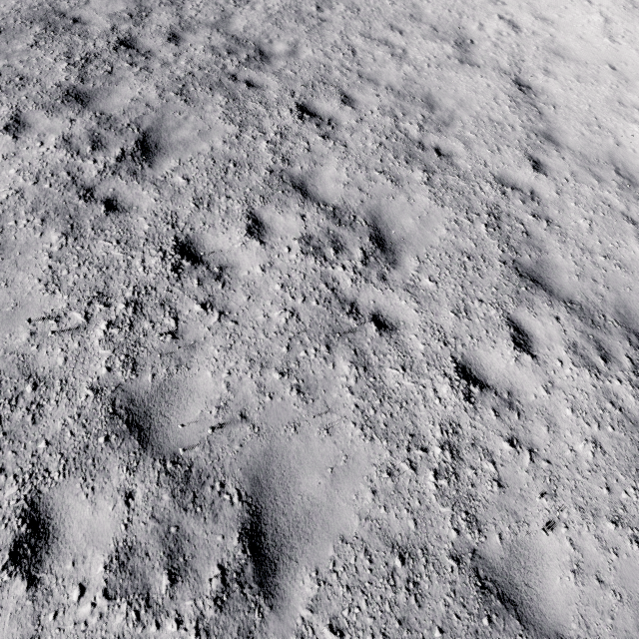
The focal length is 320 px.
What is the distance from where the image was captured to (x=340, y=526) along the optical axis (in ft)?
10.5

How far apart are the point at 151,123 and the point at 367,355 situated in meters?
5.39

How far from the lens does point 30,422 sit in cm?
315

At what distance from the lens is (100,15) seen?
282 inches

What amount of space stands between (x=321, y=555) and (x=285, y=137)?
6.34m

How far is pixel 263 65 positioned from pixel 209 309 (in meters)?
6.22

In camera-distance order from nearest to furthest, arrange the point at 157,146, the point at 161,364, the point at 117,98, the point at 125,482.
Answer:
the point at 125,482 → the point at 161,364 → the point at 157,146 → the point at 117,98

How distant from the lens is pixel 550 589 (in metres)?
3.25

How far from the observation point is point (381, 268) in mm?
4750

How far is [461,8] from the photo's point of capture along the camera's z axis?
9859 millimetres

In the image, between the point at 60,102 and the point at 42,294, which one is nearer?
the point at 42,294

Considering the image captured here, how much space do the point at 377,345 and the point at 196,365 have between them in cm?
225

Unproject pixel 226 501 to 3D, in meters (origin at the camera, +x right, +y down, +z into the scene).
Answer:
(-0.91, 1.78, 3.12)

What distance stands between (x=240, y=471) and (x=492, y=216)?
18.5 ft

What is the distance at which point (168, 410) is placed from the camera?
339 centimetres

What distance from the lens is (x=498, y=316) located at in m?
4.63

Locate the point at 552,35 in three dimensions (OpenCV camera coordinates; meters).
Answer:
(6.77, -8.24, 9.27)

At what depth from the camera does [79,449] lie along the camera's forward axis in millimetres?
3105

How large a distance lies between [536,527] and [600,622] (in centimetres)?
92

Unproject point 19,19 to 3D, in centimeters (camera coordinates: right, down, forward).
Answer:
(-619, -619, 659)

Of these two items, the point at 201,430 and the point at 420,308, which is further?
the point at 420,308

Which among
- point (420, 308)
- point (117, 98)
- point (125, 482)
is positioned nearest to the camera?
point (125, 482)

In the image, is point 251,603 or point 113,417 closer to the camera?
point 251,603
